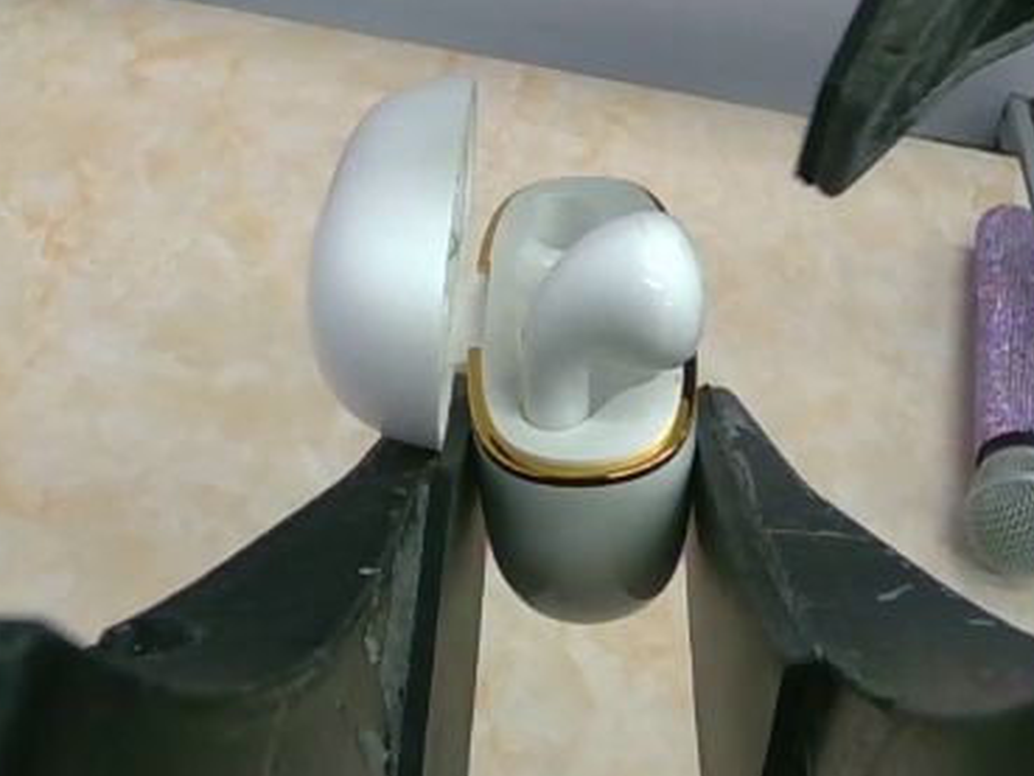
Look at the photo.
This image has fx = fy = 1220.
From where this photo was taken, how far away is the purple glitter microphone? Round it. Say it as you would aloud.
Answer: Fifty-two centimetres
How far are the glossy white charging case at (416,301) and the purple glitter microphone at (1026,511) from each other? Round it. Say it as you would aloud.
Answer: Forty-seven centimetres
From end to end, how long is the white earbud? Round it. Say it as you would aloud.
Answer: Two centimetres
